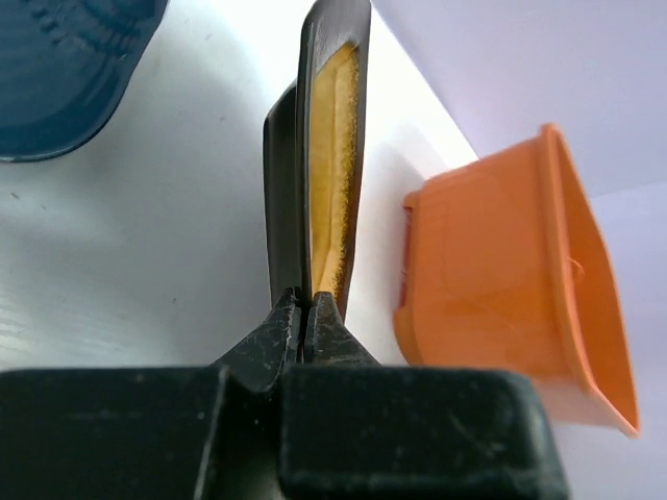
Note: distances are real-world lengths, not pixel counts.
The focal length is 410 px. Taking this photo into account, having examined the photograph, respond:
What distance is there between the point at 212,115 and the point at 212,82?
2.6cm

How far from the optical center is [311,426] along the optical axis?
32mm

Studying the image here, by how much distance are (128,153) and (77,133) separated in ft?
0.145

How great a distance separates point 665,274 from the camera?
698mm

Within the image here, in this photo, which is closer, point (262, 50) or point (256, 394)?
point (256, 394)

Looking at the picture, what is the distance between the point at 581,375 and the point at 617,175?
2.056 ft

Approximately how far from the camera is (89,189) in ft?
0.709

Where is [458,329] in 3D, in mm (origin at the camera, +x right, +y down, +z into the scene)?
(120, 69, 371)

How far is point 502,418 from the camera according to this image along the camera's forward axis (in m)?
0.032

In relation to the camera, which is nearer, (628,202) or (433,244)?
(433,244)

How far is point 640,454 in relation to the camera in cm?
62.8

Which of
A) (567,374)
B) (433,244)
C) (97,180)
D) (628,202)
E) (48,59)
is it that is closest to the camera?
(48,59)

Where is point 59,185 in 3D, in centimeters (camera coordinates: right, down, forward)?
(-13.5, -3.5, 20.5)

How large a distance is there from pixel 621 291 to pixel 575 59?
418 mm

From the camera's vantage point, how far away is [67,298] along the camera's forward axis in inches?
7.84

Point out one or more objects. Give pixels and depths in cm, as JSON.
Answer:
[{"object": "orange bin", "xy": [505, 281], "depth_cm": 34.8}, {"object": "amber plate", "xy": [331, 168], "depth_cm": 22.3}]

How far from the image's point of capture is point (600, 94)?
608 millimetres

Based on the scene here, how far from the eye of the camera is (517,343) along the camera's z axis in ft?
1.089
